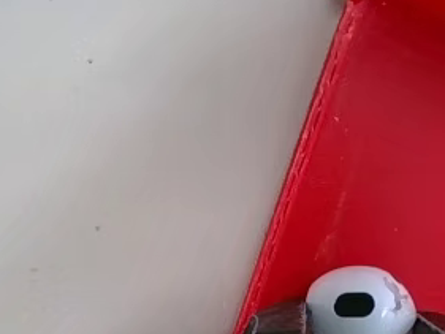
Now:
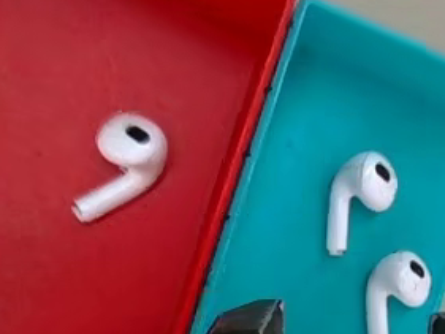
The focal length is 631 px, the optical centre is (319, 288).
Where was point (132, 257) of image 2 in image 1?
out of view
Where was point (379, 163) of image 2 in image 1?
out of view
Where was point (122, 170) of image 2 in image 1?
out of view
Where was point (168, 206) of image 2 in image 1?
out of view
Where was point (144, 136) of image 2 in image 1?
out of view
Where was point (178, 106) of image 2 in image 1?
out of view
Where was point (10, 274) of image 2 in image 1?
out of view
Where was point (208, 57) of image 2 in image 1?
out of view
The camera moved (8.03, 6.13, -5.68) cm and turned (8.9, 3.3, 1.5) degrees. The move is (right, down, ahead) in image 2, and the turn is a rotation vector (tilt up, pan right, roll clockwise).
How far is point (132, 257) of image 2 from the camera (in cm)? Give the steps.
Match in image 1: out of view, so can't triangulate
Depth ≈ 17.1 cm
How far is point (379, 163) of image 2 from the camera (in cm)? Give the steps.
Match in image 1: out of view, so can't triangulate
Depth ≈ 17.7 cm
